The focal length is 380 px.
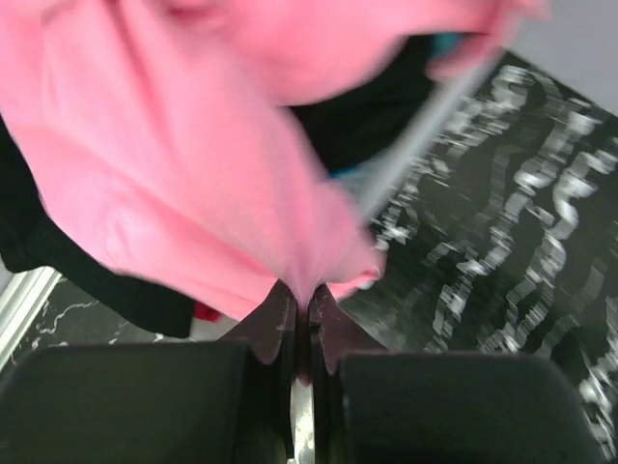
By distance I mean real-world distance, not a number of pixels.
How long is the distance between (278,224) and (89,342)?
30.6cm

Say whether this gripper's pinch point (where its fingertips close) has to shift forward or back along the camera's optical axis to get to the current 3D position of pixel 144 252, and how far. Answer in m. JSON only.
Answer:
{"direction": "forward", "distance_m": 0.029}

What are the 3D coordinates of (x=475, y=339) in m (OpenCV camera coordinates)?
(0.157, 0.099, 0.356)

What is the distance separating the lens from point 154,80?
0.163 m

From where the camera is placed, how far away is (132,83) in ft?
0.543

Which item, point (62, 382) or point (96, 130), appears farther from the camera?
point (96, 130)

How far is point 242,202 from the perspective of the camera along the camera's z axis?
151 mm

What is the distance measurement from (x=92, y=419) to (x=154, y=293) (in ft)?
0.668

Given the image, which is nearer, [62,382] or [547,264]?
[62,382]

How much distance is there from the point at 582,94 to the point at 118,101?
40.9 cm

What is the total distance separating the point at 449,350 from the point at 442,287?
0.060 m

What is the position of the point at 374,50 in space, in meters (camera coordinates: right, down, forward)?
(0.035, -0.101, 0.205)

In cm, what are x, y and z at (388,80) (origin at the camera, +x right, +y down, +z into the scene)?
(4.8, -9.4, 22.8)

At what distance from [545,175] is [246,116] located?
323mm

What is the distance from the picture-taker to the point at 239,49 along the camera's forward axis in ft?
0.623

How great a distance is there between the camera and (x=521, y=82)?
1.188 feet

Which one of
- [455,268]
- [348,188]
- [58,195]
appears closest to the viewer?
[58,195]

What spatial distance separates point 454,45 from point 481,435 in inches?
11.31

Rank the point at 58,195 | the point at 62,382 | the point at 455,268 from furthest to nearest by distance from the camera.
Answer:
the point at 455,268
the point at 58,195
the point at 62,382

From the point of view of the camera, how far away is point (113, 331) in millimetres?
354

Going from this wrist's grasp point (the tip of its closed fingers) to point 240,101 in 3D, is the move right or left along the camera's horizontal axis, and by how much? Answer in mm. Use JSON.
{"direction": "left", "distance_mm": 28}

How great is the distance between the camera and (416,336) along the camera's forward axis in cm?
35.6

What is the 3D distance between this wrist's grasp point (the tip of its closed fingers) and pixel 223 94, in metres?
0.088

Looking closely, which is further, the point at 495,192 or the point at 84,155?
the point at 495,192

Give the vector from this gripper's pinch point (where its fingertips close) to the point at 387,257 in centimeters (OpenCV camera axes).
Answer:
(7.5, 0.2, 20.8)

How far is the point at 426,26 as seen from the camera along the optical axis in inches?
8.46

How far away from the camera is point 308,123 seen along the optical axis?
0.223m
